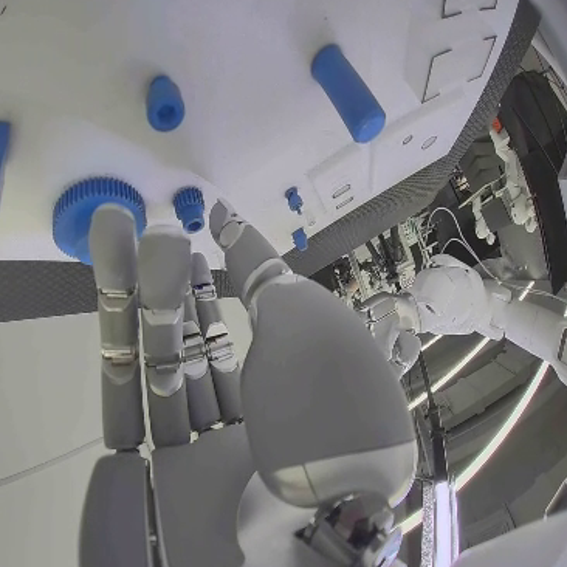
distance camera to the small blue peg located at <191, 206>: 13.1 cm
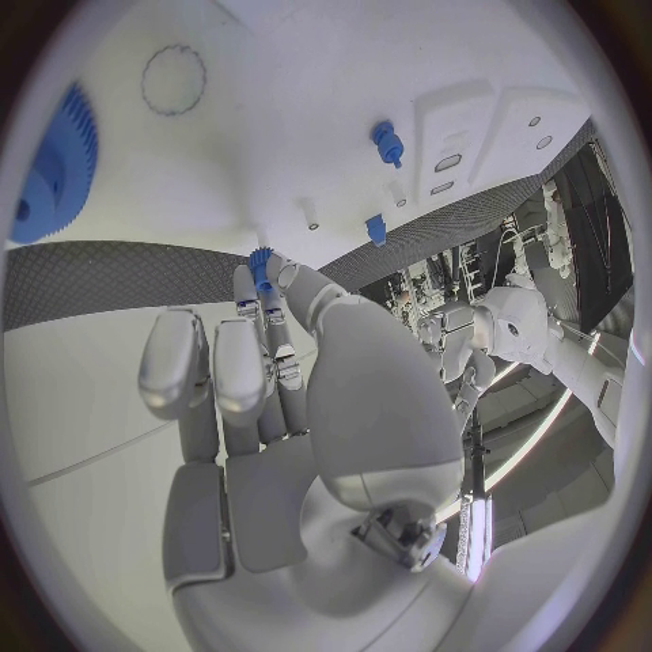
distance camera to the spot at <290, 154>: 8.3 cm
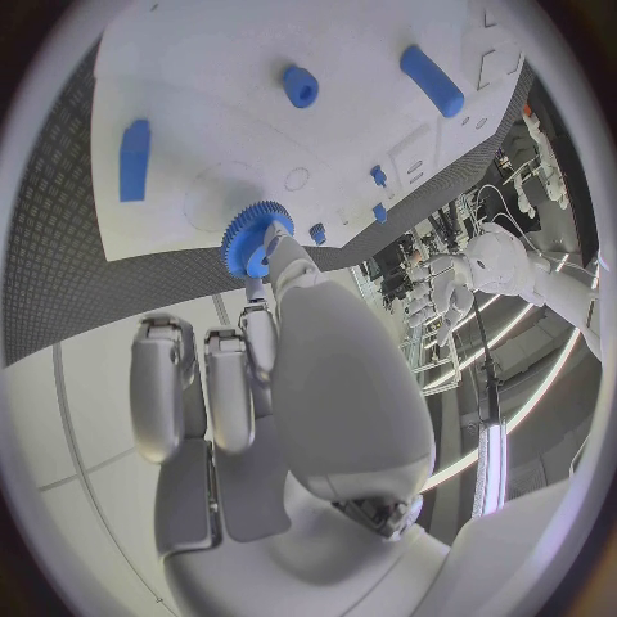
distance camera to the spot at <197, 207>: 11.0 cm
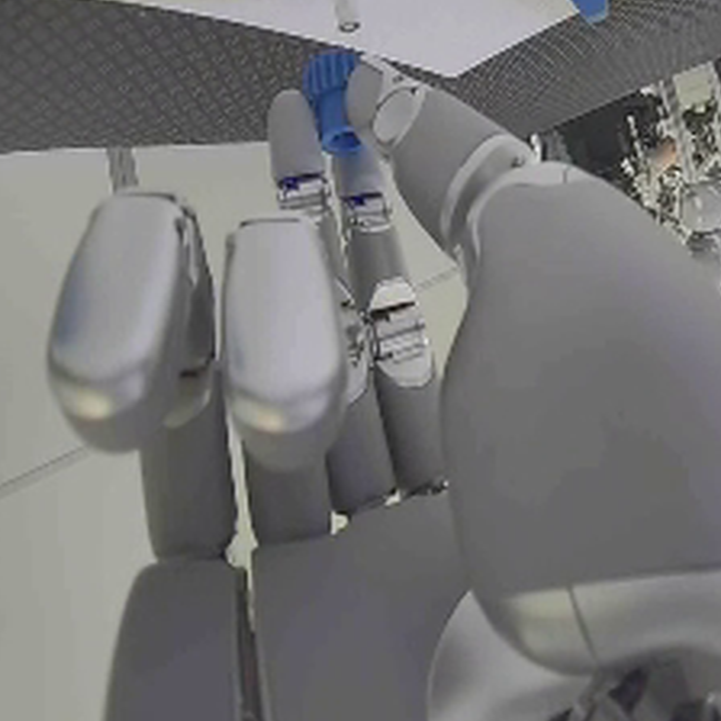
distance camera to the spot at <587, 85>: 39.5 cm
